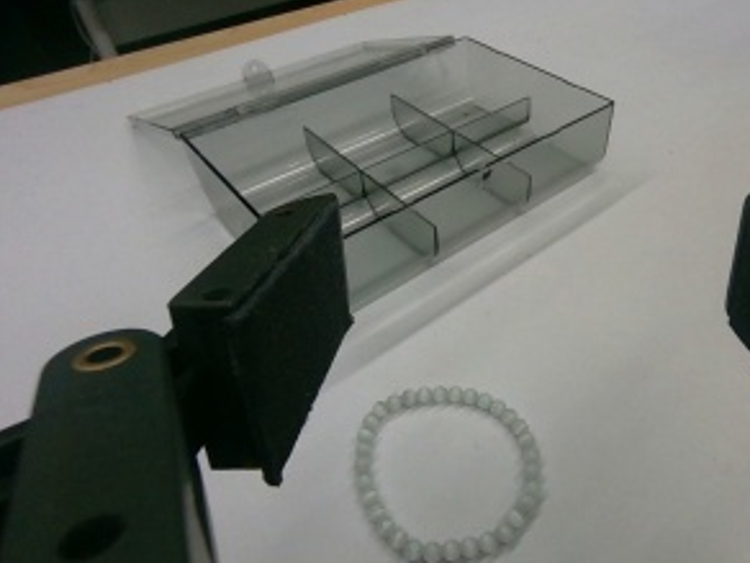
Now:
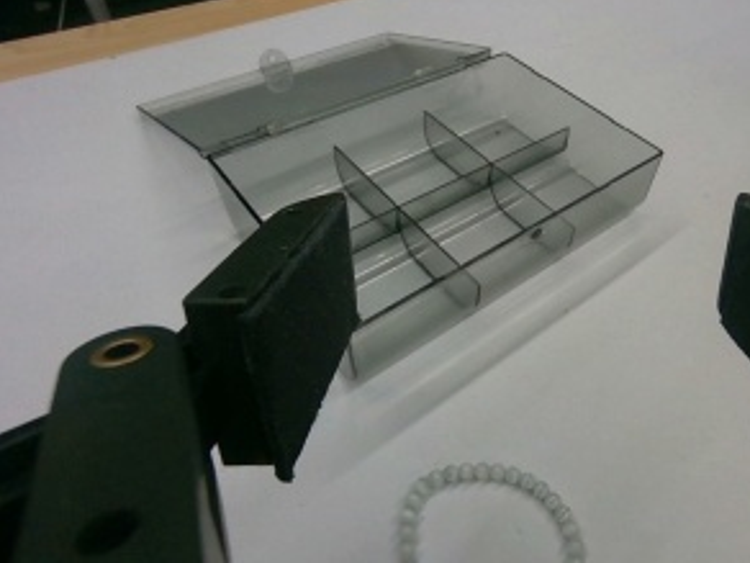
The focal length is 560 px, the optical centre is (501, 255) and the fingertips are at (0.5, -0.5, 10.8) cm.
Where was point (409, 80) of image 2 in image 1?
[373, 65]
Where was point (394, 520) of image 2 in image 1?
[352, 441]
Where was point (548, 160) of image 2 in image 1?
[513, 130]
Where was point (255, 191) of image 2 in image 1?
[236, 175]
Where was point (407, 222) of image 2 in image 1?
[373, 186]
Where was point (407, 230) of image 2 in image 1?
[374, 194]
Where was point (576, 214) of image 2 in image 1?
[531, 164]
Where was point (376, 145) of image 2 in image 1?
[351, 133]
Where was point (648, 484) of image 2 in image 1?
[607, 399]
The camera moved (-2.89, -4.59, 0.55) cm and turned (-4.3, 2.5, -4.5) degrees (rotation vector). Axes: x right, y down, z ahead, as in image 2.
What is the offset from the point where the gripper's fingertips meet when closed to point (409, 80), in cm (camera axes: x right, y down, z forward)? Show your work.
Same point in image 1: (373, 65)
Lens distortion: small
With the camera's turn undone = (373, 65) rotated by (4.3, -2.5, 4.5) degrees = (360, 4)
Disparity in y = 4 - 80 = -76 px
Pixels from centre = 4 - 255 = -251 px
Depth = (focal length · move down - pixels from centre · move ahead) / disparity = (560 · (-4.59) - (-251) · 0.55) / (-76) = (-2570.4 - (-138.05)) / (-76) = -2432.35 / (-76) = 32.0 cm
Right of the camera = (x - centre x) · depth / focal length = (409 - 501) · 32.0 / 560 = -5.3 cm
Down from the camera = (y - centre y) · depth / focal length = (80 - 255) · 32.0 / 560 = -10.0 cm
Offset = (right, down, depth) - fingertips = (-5.3, -10.0, 32.0) - (0.5, -0.5, 10.8) = (-5.8, -9.5, 21.2) cm
Is that point where the fingertips would close? no
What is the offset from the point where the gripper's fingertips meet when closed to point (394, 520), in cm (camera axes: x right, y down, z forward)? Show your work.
Same point in image 1: (352, 441)
Lens distortion: small
With the camera's turn undone = (352, 441) rotated by (4.3, -2.5, 4.5) degrees = (316, 385)
Disparity in y = 385 - 520 = -135 px
Pixels from centre = 385 - 255 = 130 px
Depth = (focal length · move down - pixels from centre · move ahead) / disparity = (560 · (-4.59) - 130 · 0.55) / (-135) = (-2570.4 - 71.5) / (-135) = -2641.9 / (-135) = 19.6 cm
Right of the camera = (x - centre x) · depth / focal length = (394 - 501) · 19.6 / 560 = -3.7 cm
Down from the camera = (y - centre y) · depth / focal length = (520 - 255) · 19.6 / 560 = 9.3 cm
Offset = (right, down, depth) - fingertips = (-3.7, 9.3, 19.6) - (0.5, -0.5, 10.8) = (-4.2, 9.8, 8.8) cm
Is that point where the fingertips would close? no
